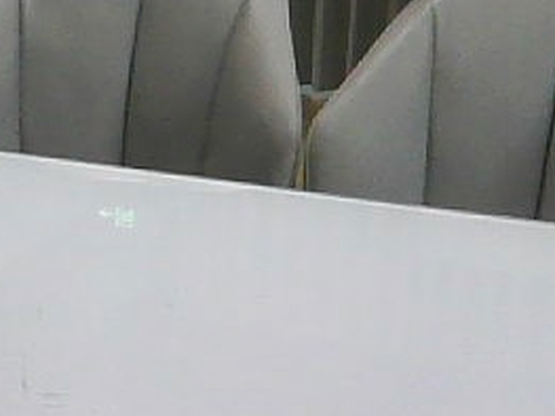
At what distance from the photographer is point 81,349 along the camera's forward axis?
64.2 centimetres

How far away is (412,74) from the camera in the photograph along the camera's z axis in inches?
45.32

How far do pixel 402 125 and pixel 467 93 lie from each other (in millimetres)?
81

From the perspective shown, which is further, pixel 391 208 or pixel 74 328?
pixel 391 208

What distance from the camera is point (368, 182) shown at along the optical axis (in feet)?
3.719

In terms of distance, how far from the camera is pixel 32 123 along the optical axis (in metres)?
1.271

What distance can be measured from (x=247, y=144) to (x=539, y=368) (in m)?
0.569

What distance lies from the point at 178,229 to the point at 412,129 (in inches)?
15.96

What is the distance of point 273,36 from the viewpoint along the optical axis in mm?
1179

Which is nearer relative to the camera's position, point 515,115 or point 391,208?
point 391,208

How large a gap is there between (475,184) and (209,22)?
35.9 cm

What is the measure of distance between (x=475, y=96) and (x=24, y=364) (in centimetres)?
69.0

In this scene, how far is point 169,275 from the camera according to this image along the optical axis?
75.1 cm

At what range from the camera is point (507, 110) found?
1.160m

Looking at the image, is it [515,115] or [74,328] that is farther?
[515,115]

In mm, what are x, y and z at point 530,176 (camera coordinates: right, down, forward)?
(279, -34, 1166)

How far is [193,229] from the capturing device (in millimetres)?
836

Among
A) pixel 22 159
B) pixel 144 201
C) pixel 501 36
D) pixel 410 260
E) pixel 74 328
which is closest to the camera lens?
pixel 74 328

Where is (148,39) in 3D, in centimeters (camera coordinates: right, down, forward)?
(-15.6, -20.4, 126.2)

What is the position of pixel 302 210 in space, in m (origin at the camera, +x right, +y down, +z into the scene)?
(0.021, 0.002, 0.886)

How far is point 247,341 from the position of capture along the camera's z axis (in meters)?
0.661

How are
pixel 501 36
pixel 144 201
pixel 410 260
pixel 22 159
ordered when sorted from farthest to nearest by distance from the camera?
pixel 501 36 → pixel 22 159 → pixel 144 201 → pixel 410 260

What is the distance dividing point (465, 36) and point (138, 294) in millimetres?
590
